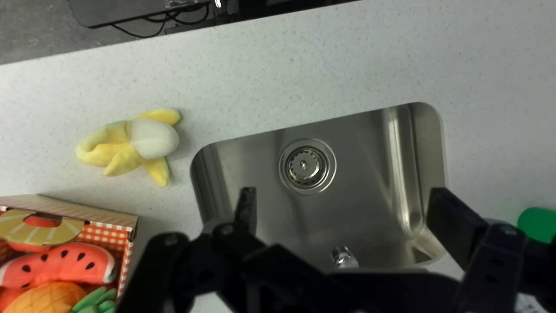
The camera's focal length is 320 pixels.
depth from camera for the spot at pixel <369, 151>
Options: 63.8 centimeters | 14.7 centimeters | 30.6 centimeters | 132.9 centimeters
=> 63.8 centimeters
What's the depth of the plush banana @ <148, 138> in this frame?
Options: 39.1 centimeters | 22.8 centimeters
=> 39.1 centimeters
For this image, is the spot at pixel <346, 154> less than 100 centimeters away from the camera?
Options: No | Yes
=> Yes
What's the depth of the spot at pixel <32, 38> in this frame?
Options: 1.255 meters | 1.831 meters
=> 1.255 meters
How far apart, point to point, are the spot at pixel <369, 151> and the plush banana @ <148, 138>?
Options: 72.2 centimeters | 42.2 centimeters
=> 42.2 centimeters
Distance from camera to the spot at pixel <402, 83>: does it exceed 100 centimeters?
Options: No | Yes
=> No
